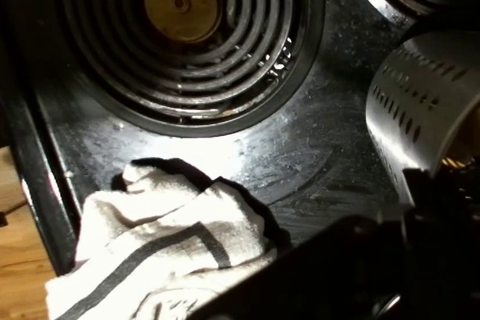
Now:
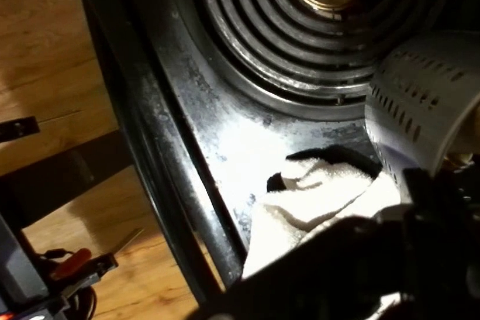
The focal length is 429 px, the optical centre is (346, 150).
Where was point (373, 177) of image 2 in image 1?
[200, 191]
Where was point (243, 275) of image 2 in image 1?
[76, 258]
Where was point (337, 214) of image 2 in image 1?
[160, 218]
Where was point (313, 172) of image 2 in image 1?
[142, 179]
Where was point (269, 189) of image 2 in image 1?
[112, 186]
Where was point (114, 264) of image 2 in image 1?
[4, 223]
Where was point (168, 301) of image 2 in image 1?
hidden
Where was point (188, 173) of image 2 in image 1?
[39, 161]
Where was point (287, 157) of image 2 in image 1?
[132, 161]
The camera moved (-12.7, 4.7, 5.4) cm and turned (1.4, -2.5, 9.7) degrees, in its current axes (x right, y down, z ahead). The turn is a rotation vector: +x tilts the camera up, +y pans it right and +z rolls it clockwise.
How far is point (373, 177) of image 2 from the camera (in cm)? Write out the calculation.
In image 1: (200, 191)
Lens distortion: small
Corrected for the turn = (200, 191) rotated by (-1.4, 2.5, -9.7) degrees = (230, 223)
Shift in x = 230 - 373 = -143 px
Pixels from centre = 230 - 346 = -116 px
Depth = (focal length * move right - pixels from centre * move ahead) / shift = (429 * (-12.7) - (-116) * 5.4) / (-143) = (-5448.3 - (-626.4)) / (-143) = -4821.9 / (-143) = 33.7 cm
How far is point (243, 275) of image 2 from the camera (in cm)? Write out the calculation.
In image 1: (76, 258)
Lens distortion: small
Corrected for the turn = (76, 258) rotated by (-1.4, 2.5, -9.7) degrees = (122, 308)
Shift in x = 122 - 243 = -121 px
Pixels from centre = 122 - 346 = -224 px
Depth = (focal length * move right - pixels from centre * move ahead) / shift = (429 * (-12.7) - (-224) * 5.4) / (-121) = (-5448.3 - (-1209.6)) / (-121) = -4238.7 / (-121) = 35.0 cm
